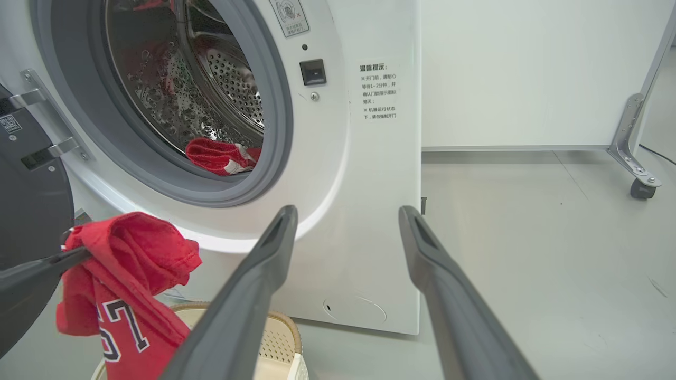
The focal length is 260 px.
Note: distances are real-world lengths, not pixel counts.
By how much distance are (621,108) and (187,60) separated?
1.04 metres

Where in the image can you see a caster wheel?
(641, 187)

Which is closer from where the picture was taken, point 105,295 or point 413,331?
point 105,295

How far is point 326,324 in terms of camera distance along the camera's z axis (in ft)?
1.56

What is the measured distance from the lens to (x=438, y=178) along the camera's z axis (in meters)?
0.79

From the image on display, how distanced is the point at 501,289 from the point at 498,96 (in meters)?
0.50

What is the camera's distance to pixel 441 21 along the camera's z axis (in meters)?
0.60

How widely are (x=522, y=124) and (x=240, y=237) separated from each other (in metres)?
0.77

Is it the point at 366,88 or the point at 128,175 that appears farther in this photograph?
the point at 128,175

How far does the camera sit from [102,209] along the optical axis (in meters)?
0.39

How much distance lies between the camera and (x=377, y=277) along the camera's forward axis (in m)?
0.34

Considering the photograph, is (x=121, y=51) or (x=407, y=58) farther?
(x=121, y=51)

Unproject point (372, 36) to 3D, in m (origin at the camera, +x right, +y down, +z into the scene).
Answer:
(0.026, -0.121, 0.178)

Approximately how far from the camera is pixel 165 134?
417 mm

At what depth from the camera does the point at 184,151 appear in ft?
1.36

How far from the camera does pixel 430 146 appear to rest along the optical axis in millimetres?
791

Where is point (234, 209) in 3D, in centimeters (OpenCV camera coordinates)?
(-13.6, 0.0, 34.6)

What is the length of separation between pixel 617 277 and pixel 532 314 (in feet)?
0.63
